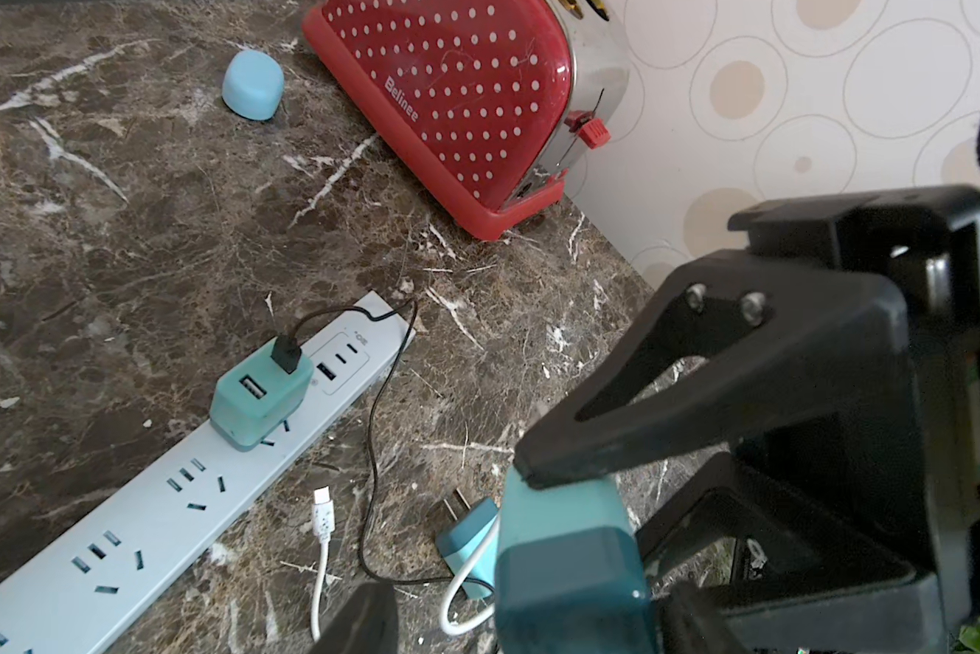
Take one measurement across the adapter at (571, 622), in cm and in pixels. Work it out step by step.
True size: about 2.7 cm
Endpoints: (497, 632), (656, 611)
Size in pixels = sqrt((656 - 497)^2 + (632 - 611)^2) = 160 px
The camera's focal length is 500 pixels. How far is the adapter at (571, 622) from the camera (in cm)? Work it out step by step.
Distance = focal length * true size / size in pixels = 500 * 2.7 / 160 = 8.4 cm
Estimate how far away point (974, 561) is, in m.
0.120
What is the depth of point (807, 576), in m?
0.120
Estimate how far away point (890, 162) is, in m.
0.541
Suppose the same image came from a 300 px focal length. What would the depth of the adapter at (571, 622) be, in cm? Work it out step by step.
Distance = focal length * true size / size in pixels = 300 * 2.7 / 160 = 5.1 cm
